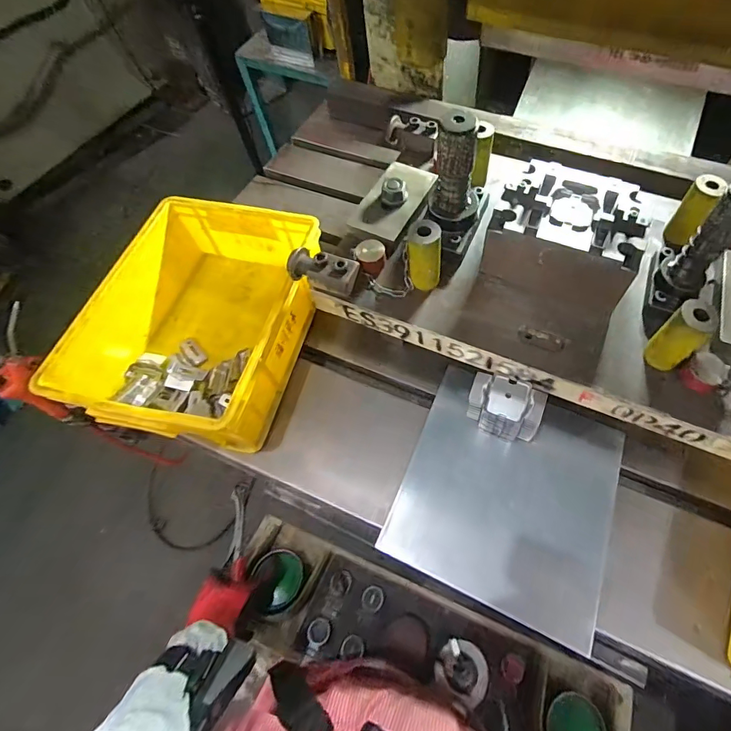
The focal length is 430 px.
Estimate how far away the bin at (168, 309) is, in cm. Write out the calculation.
Endpoints: (38, 365), (275, 417)
True size ~ 35.5 cm
Apparent size = sqrt((275 - 38)**2 + (417 - 365)**2) = 243 px
Depth = focal length * true size / apparent size = 430 * 35.5 / 243 = 62.8 cm
